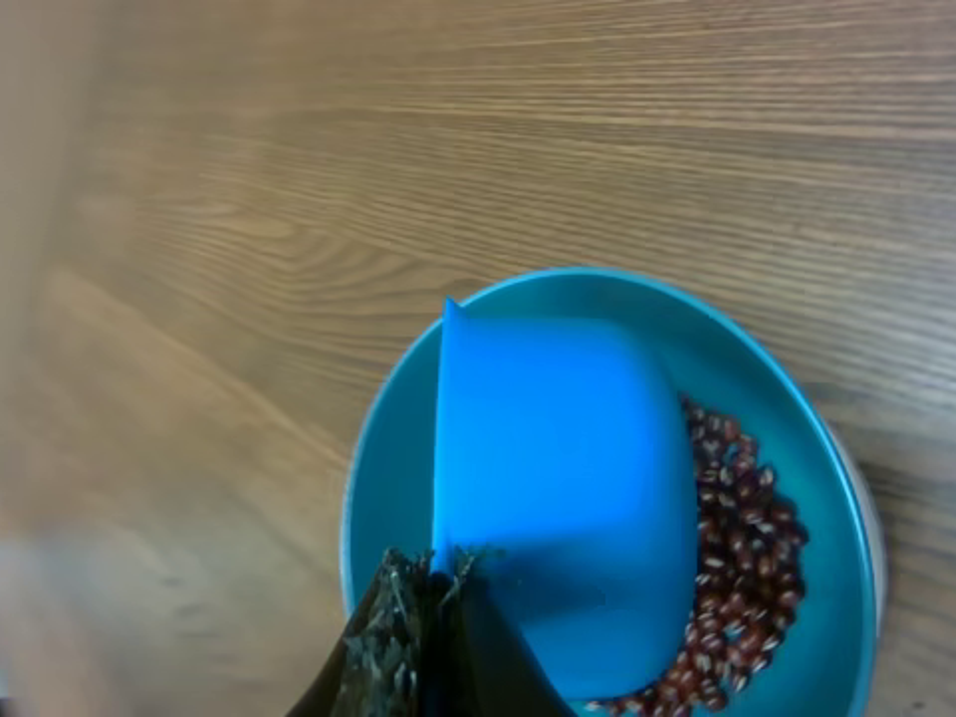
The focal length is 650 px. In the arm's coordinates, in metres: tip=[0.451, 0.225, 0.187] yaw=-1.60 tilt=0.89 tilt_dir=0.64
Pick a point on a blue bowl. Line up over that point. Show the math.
Blue bowl: at (815, 664)
Going straight down, the gripper lands at: (721, 547)
Gap right in the image ≈ 0.025 m
Gap up in the image ≈ -0.030 m
Image right, in the arm's axes = (cos(yaw), sin(yaw)) = (cos(-1.60), sin(-1.60)) = (-0.029, -1.000)
Image up, in the arm's axes = (-sin(yaw), cos(yaw)) = (1.000, -0.029)
Move = gap right × image right + gap up × image up = 0.025 × (-0.029, -1.000) + (-0.030) × (1.000, -0.029) = (-0.031, -0.024) m
New position = tip + move = (0.451, 0.225) + (-0.031, -0.024) = (0.420, 0.201) m
Length of the move = √((-0.031)² + (-0.024)²) = 0.039 m
Lined up already (within 0.02 m)? 0.039 ≥ 0.02, so no
